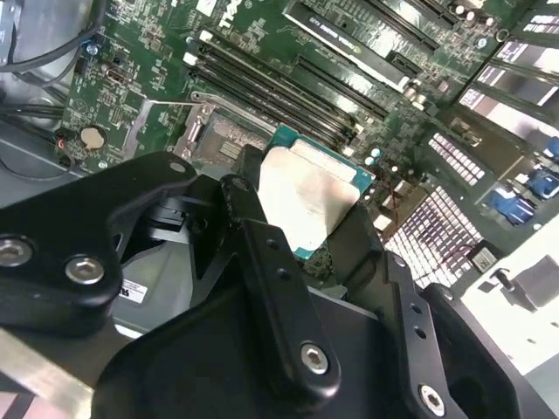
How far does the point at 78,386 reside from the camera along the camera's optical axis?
0.054 metres

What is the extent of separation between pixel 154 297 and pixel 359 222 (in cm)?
19.2

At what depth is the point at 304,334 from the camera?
6.5 centimetres

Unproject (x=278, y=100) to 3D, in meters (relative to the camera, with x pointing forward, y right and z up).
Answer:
(0.293, 0.000, 0.091)

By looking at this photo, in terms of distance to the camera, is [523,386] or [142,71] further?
[142,71]

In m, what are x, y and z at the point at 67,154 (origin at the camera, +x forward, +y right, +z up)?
(0.316, -0.194, 0.050)

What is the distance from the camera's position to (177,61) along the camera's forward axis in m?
0.279

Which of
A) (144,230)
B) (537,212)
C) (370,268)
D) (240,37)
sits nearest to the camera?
(144,230)

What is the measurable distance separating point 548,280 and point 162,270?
295 millimetres

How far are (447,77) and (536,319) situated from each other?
0.370 m

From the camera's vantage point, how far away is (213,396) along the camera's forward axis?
0.056 metres

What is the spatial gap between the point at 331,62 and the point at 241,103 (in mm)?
81

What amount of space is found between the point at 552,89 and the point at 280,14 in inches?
8.53

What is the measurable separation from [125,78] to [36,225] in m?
0.252

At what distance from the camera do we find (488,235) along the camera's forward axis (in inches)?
8.75

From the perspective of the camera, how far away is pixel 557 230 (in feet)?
0.584

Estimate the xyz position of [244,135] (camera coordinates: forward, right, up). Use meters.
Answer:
(0.308, -0.030, 0.064)

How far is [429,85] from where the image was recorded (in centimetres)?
28.6

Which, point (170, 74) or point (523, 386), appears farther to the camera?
point (170, 74)

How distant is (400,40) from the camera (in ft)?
0.882

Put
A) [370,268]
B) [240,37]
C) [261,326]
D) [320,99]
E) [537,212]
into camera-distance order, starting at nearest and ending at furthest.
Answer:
[261,326]
[370,268]
[537,212]
[240,37]
[320,99]

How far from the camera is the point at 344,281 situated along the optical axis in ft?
0.434

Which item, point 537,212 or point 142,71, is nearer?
point 537,212
